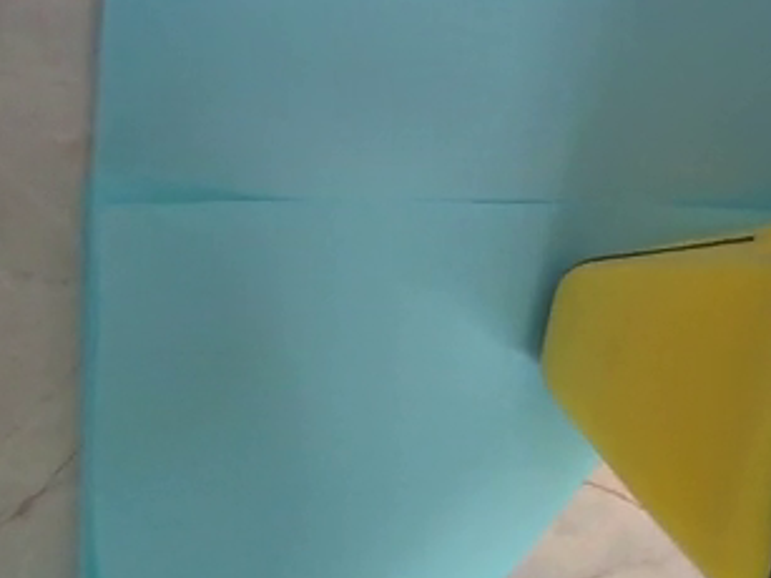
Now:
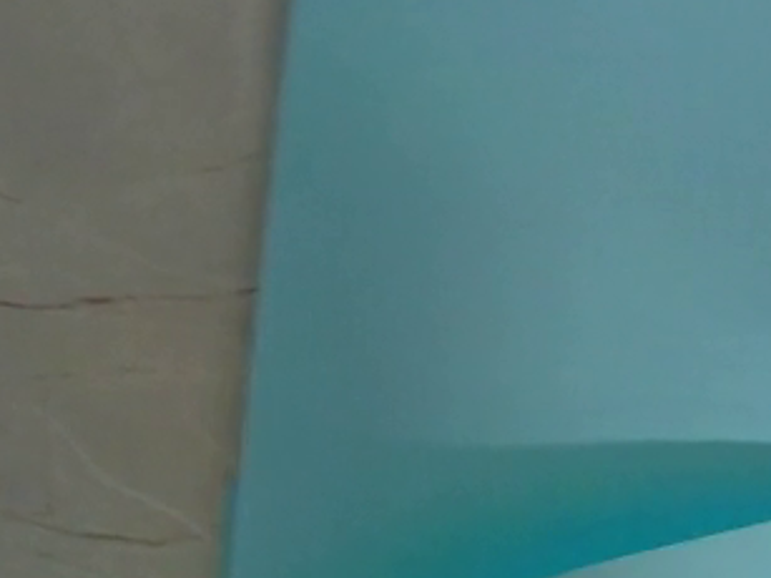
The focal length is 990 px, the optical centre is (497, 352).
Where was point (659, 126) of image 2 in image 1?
out of view
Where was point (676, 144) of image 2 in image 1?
out of view
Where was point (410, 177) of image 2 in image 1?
out of view
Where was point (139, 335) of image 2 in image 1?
out of view
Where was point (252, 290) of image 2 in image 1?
out of view
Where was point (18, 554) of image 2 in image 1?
out of view
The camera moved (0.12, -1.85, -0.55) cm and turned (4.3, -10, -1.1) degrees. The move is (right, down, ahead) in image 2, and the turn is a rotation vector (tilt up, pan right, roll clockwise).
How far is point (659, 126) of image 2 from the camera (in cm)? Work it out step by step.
Same point in image 1: out of view, so can't triangulate
Depth ≈ 10.4 cm
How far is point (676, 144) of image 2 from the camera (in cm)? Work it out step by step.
Same point in image 1: out of view, so can't triangulate
Depth ≈ 10.6 cm
